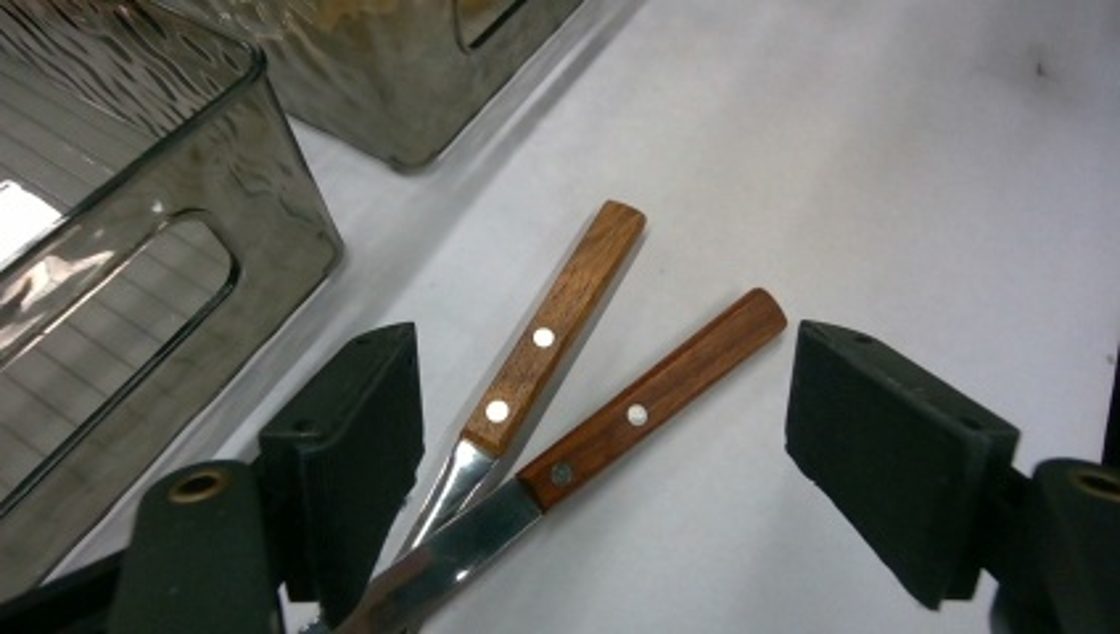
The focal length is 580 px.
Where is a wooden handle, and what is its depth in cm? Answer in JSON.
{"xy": [735, 334], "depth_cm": 17.7}
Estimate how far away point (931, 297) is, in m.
0.198
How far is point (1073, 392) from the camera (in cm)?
18.3
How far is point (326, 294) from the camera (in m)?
0.190
